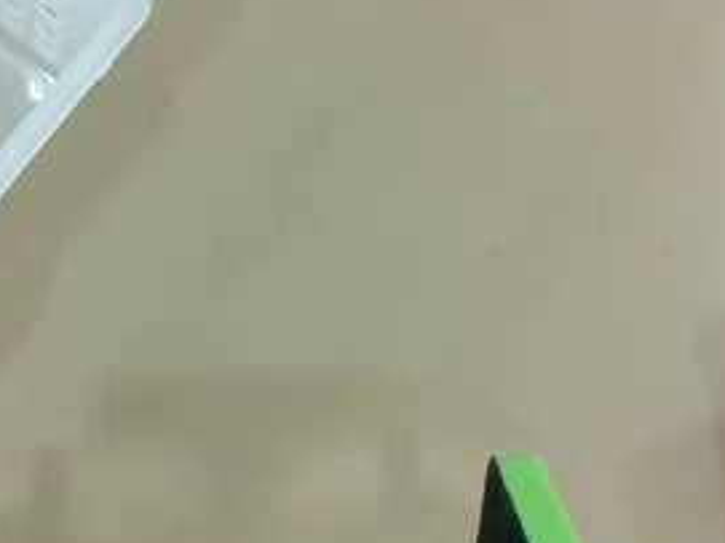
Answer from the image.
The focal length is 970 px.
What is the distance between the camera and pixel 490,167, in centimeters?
29.1
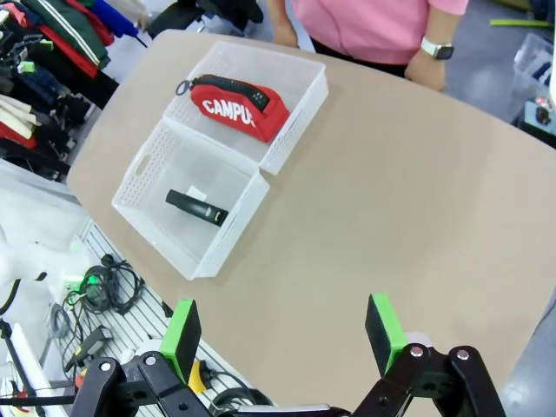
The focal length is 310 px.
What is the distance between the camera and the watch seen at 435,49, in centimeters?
48.4
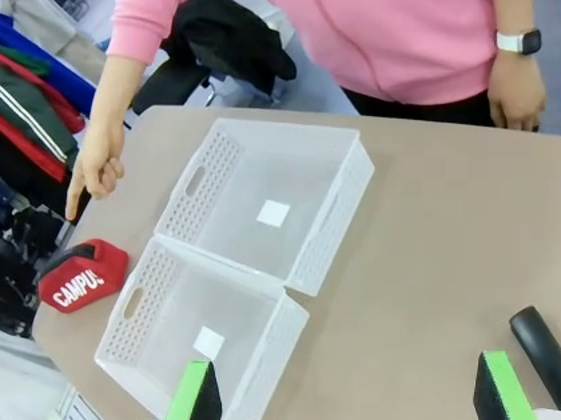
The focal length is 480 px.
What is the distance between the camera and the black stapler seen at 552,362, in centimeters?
37.2
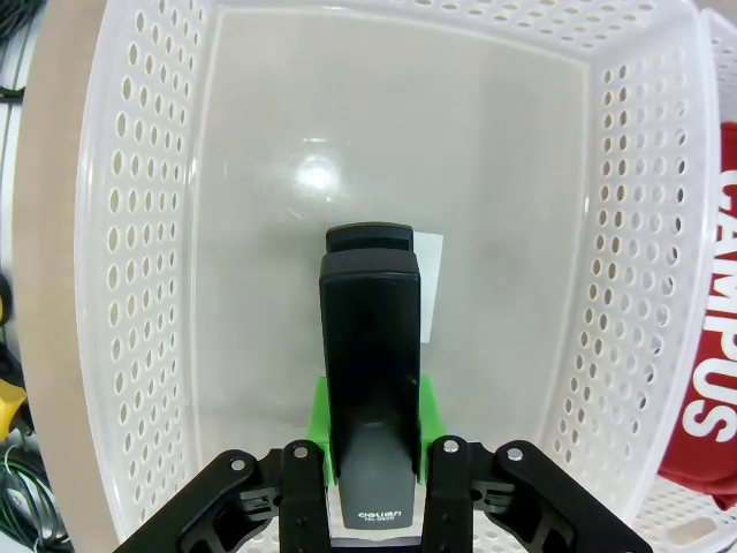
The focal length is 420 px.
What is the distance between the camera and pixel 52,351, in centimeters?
17.8
